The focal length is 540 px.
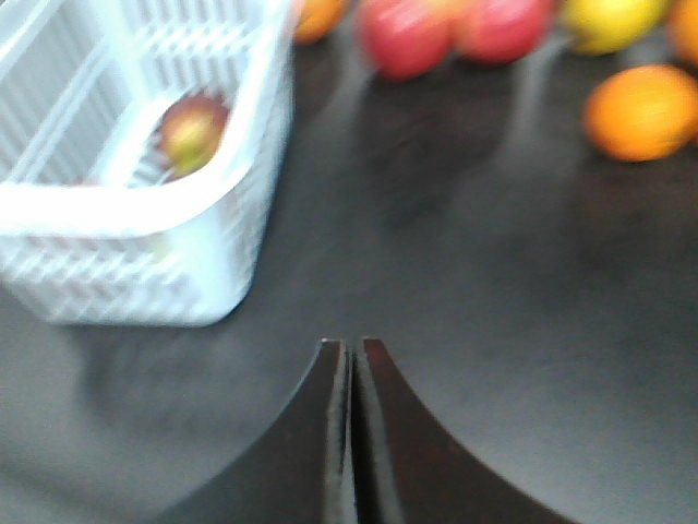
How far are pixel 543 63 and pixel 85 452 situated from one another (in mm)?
532

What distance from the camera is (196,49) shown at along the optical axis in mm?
485

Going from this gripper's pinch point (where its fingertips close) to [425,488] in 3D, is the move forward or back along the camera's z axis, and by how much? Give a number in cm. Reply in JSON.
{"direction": "back", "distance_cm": 5.4}

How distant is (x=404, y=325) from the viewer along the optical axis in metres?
0.385

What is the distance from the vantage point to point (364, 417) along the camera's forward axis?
9.1 cm

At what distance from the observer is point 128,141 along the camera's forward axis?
50.3 cm

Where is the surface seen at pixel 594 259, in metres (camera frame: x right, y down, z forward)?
(0.188, 0.007, 0.418)

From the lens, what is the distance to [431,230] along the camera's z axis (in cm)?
43.8

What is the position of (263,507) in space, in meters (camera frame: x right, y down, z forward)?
(-0.009, 0.029, 0.061)

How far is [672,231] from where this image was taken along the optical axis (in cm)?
43.1

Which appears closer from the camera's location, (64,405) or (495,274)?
(64,405)

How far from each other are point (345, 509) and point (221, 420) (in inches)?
3.90

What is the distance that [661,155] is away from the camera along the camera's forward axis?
43.0 cm

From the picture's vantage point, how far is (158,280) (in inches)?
13.17

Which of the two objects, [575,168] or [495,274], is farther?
[575,168]

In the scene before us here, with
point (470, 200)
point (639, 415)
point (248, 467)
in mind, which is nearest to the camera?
point (248, 467)

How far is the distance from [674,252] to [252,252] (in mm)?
318

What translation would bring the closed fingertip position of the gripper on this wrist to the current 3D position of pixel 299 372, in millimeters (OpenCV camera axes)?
(-32, 52, 246)

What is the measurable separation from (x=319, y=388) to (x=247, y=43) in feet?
1.432

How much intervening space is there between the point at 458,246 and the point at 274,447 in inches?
14.40

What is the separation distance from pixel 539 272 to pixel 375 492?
14.51 inches

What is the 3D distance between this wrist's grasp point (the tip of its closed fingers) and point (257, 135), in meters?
0.211

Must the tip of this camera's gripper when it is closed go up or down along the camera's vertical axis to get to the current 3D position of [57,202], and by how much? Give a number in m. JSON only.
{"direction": "up", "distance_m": 0.053}

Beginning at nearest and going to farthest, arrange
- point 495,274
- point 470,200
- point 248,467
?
point 248,467 → point 495,274 → point 470,200

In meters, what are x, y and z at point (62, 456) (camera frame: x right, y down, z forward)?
(-0.173, 0.125, 0.336)

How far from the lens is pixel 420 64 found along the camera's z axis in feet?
1.576

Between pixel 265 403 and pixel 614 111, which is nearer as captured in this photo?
pixel 265 403
